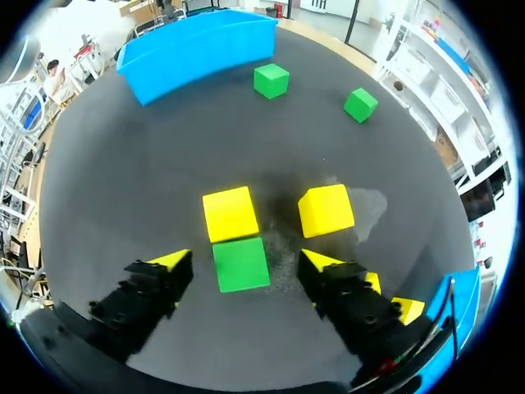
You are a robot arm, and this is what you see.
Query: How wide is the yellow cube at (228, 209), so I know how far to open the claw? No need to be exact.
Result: 29 millimetres.
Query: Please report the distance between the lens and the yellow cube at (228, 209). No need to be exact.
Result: 103 millimetres.
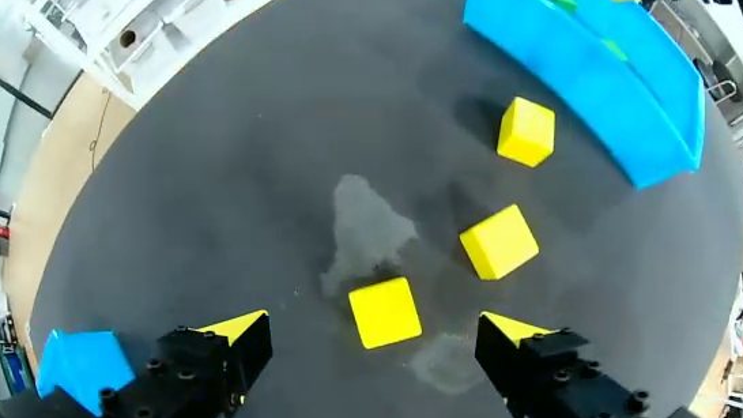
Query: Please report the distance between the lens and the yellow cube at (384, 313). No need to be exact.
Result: 135 millimetres.
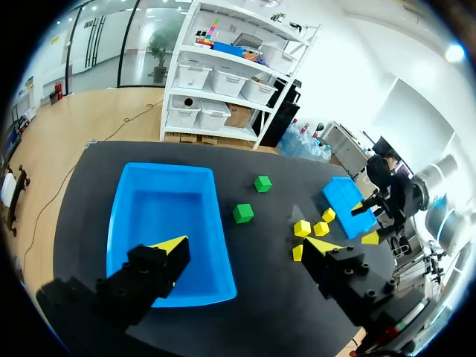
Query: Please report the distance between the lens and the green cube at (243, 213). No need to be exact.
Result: 312 millimetres.
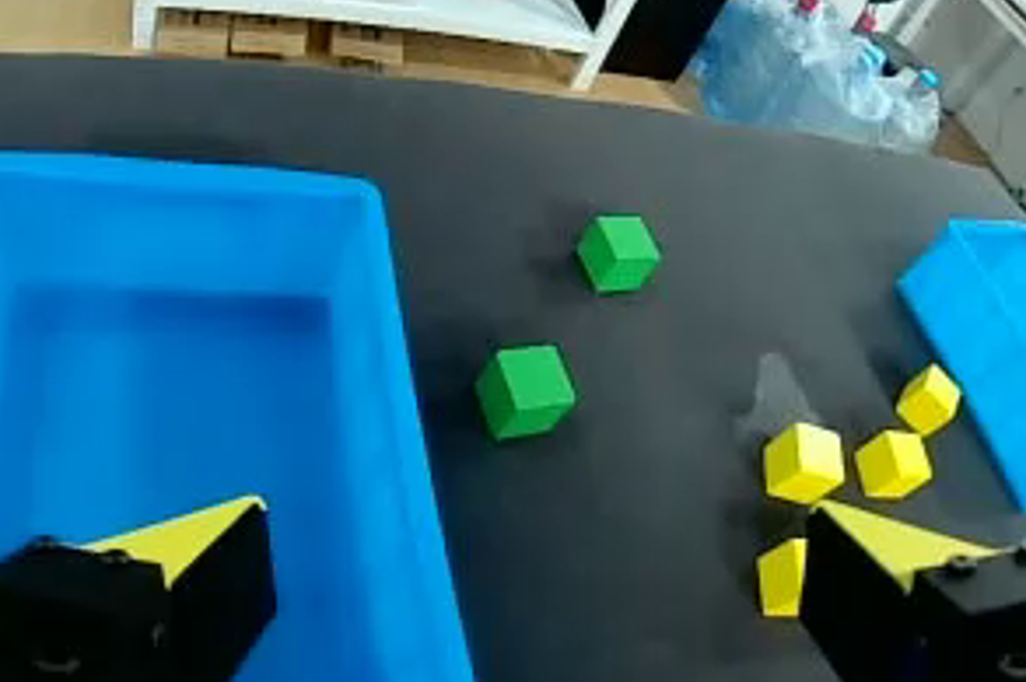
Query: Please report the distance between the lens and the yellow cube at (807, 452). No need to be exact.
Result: 345 millimetres.
